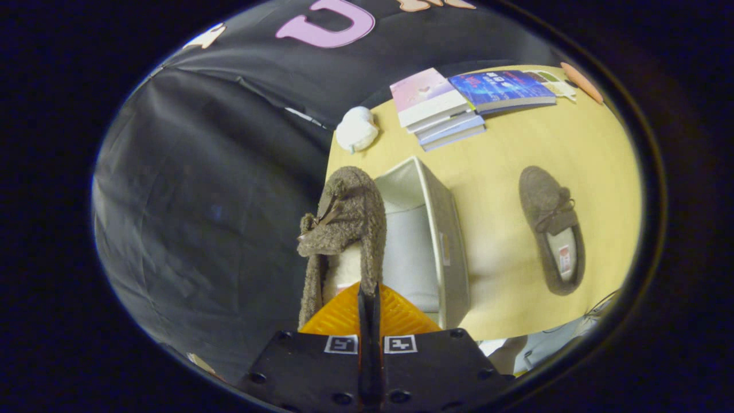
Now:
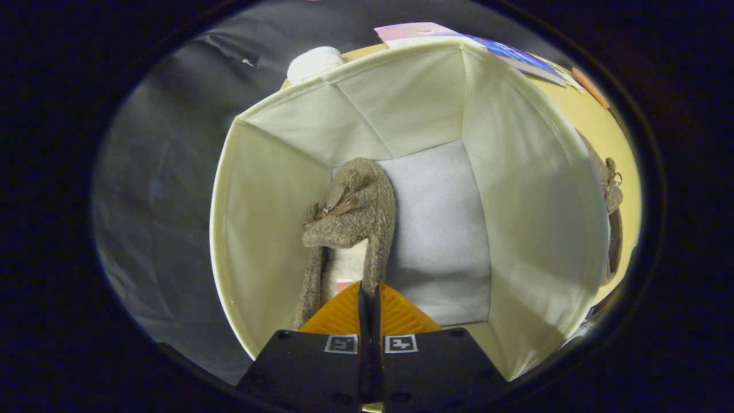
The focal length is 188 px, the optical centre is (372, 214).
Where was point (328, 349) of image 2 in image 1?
on the gripper
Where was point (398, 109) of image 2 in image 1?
[399, 190]
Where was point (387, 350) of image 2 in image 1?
on the gripper
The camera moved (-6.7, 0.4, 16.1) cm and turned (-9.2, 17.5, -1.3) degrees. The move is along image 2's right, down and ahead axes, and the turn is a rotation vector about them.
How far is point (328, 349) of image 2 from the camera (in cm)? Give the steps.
In image 1: it moves with the camera, so can't triangulate
Estimated depth ≈ 5.6 cm
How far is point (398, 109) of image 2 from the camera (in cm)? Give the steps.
In image 1: (399, 190)
Lens distortion: too large to triangulate
Estimated depth ≈ 12.6 cm
